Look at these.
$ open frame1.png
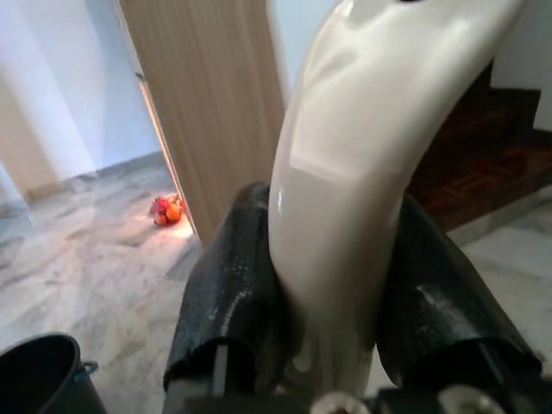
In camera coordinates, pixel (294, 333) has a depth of 7 cm.
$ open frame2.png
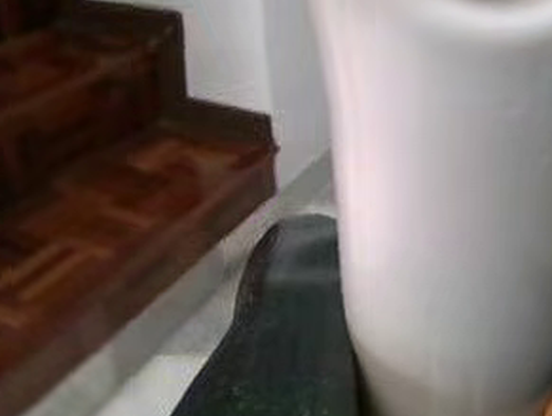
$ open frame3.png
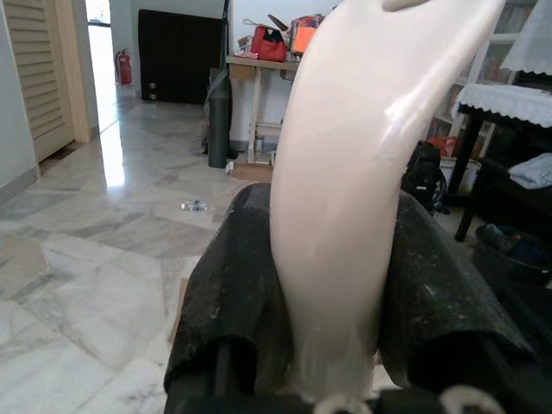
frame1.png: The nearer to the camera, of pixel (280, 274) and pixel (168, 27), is pixel (280, 274).
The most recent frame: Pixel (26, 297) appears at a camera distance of 111 cm.
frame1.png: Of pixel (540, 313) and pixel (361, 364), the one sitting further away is pixel (540, 313).
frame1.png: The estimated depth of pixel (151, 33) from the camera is 102 cm.
